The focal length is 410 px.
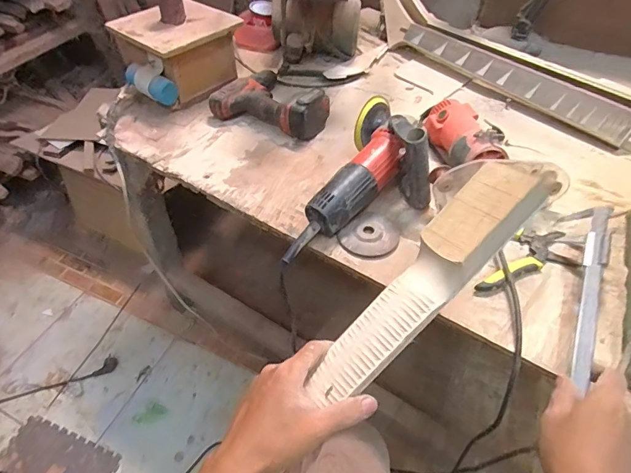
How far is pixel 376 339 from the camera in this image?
38.2 centimetres

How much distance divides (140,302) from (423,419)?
0.935 meters

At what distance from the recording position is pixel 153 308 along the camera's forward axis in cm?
131.4

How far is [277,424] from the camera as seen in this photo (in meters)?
0.354

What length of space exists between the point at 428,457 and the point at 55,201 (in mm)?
1656

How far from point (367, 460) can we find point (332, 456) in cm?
5.0

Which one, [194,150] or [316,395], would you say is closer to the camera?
[316,395]

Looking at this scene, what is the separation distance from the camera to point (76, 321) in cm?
128.8

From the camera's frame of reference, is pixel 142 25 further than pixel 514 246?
Yes

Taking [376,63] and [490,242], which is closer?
[490,242]

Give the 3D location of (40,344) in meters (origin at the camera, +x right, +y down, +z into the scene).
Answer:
(-0.841, 0.331, 1.232)

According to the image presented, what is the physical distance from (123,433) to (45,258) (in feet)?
2.496

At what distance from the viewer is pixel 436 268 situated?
38.4 cm

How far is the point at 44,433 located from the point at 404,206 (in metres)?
1.101

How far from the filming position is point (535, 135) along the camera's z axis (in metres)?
0.779

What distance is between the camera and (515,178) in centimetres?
38.1

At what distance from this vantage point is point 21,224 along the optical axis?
5.164 feet

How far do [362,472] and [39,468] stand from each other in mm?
910

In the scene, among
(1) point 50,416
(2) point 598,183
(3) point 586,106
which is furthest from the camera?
(1) point 50,416

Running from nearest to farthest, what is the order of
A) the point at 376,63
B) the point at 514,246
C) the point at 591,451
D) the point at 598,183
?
the point at 591,451 < the point at 514,246 < the point at 598,183 < the point at 376,63

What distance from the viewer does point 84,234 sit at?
1.513 m

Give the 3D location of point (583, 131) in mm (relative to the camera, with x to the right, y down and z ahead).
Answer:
(479, -188, 751)

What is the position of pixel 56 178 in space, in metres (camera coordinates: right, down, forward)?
(-1.048, -0.234, 1.631)
